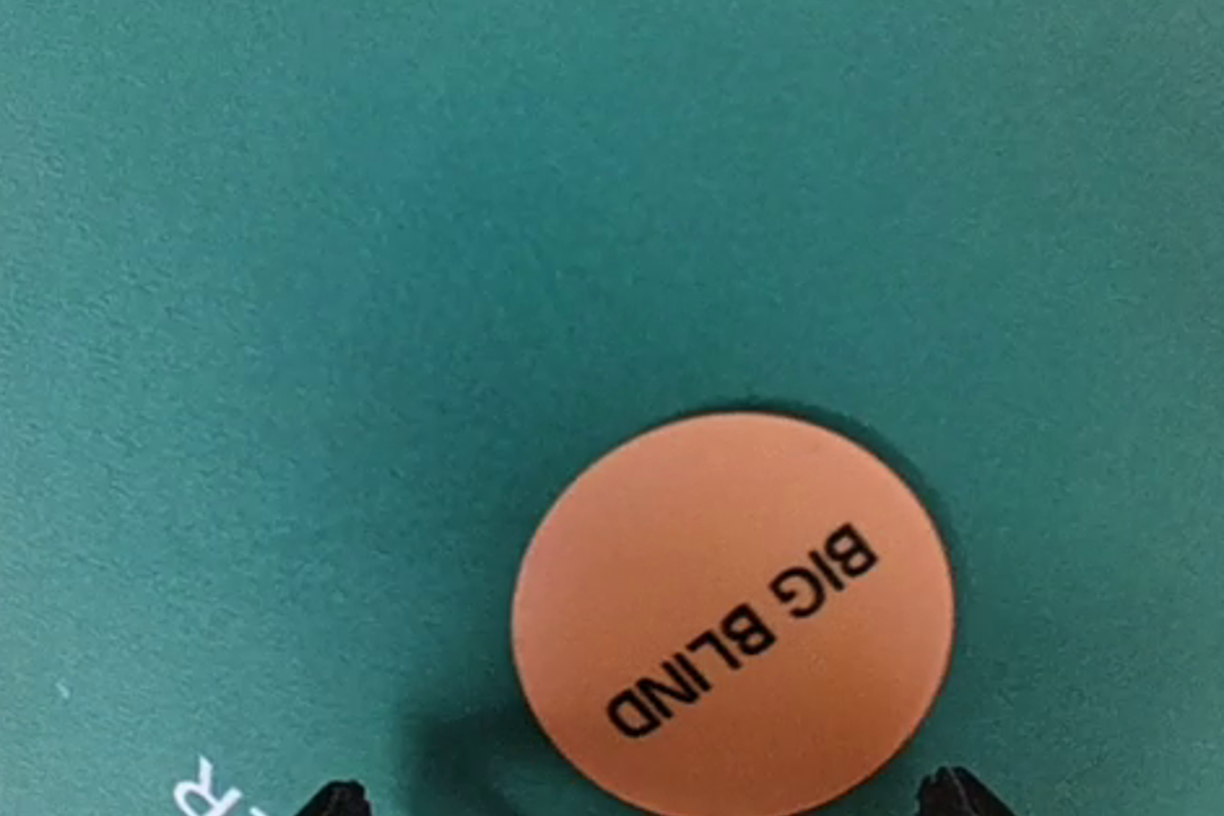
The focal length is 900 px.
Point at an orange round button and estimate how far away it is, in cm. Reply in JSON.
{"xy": [731, 624], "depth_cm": 9.6}
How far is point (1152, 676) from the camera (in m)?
0.097
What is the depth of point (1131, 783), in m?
0.098
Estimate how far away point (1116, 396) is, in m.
0.094
